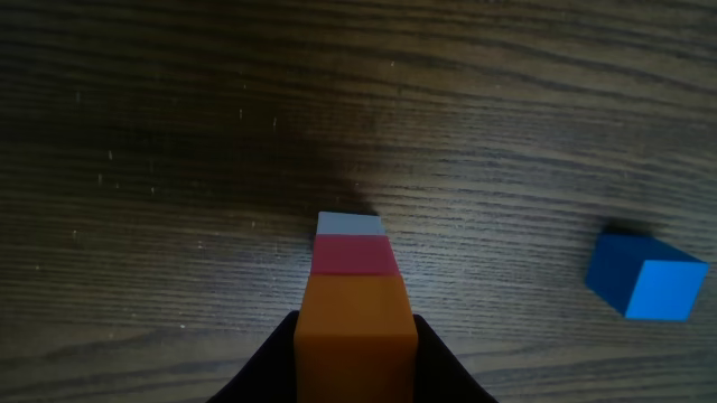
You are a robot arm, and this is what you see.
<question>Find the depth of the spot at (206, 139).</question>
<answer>About 5.5 inches</answer>
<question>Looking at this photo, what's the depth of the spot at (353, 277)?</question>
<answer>About 4.0 inches</answer>
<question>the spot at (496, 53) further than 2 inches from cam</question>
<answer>Yes</answer>
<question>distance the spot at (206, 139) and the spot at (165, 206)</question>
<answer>About 1.3 inches</answer>
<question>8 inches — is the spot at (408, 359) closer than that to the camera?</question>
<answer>Yes</answer>
